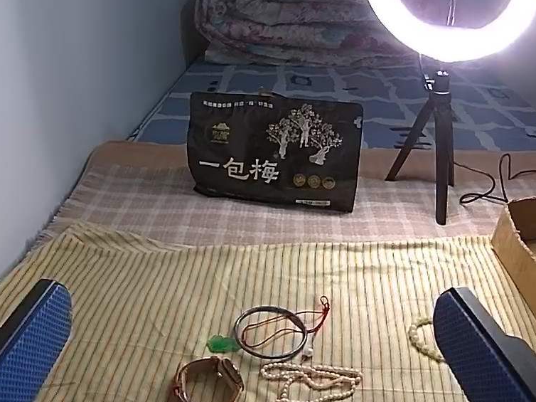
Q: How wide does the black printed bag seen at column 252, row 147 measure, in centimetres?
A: It measures about 14.4 centimetres.
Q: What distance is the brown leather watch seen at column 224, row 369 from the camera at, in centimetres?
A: Roughly 34.7 centimetres.
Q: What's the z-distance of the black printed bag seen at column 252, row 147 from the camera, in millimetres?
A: 592 millimetres from the camera.
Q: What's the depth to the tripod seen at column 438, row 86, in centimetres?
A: Somewhere near 54.6 centimetres.
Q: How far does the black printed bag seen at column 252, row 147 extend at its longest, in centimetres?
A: Looks like 23.4 centimetres.
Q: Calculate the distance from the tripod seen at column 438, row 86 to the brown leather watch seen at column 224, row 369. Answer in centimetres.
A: I get 44.0 centimetres.
